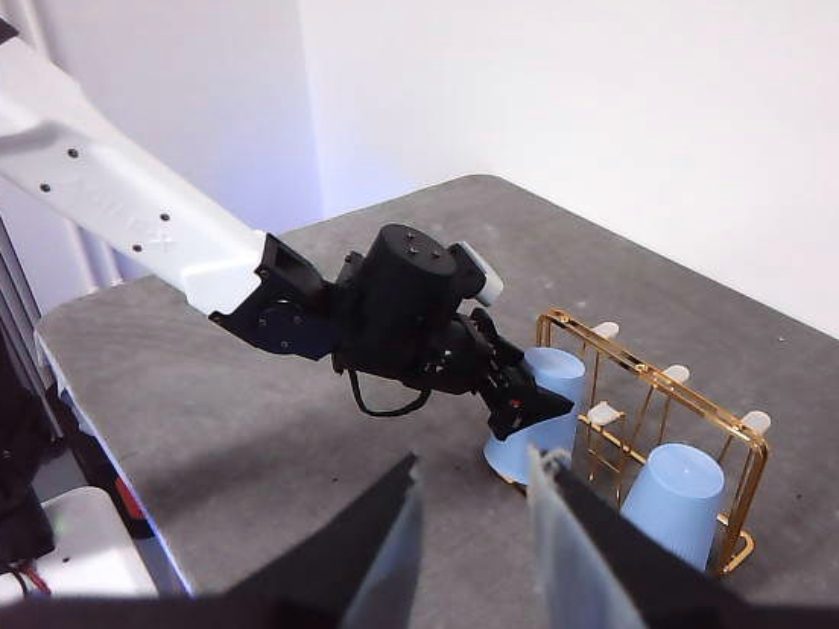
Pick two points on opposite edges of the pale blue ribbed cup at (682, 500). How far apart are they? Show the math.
Physical size ~ 6.0 cm
Edges: (639, 477), (715, 518)
Size in the image = sqrt((715 - 639)**2 + (518 - 477)**2) = 86 px
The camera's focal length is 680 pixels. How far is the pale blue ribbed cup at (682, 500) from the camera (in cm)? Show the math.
Distance from the camera = focal length * physical size / size in the image = 680 * 6.0 / 86 = 47.4 cm
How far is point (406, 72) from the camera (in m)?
1.273
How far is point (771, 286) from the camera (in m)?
0.928
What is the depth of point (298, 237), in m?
1.028
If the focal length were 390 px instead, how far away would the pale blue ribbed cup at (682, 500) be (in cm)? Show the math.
Distance from the camera = focal length * physical size / size in the image = 390 * 6.0 / 86 = 27.2 cm
